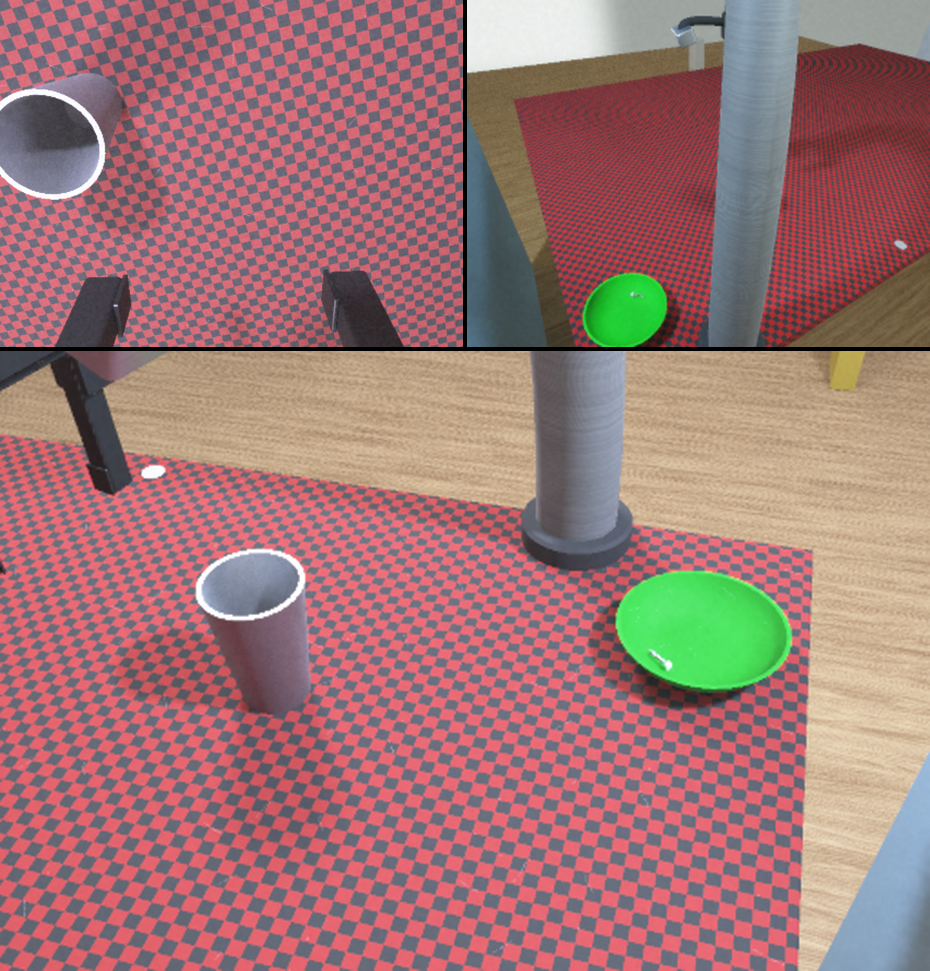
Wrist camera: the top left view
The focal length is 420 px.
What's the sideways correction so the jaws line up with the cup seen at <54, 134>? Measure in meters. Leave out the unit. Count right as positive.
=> -0.121
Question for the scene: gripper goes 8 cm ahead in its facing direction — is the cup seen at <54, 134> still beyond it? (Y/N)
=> Y
